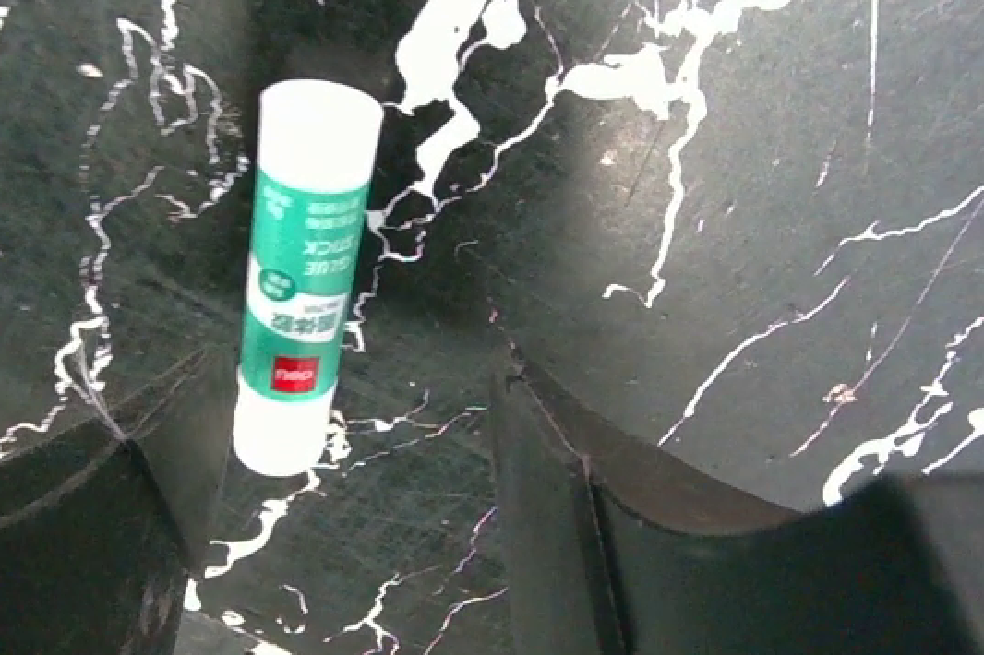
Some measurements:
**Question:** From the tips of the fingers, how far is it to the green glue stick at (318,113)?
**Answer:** 47 mm

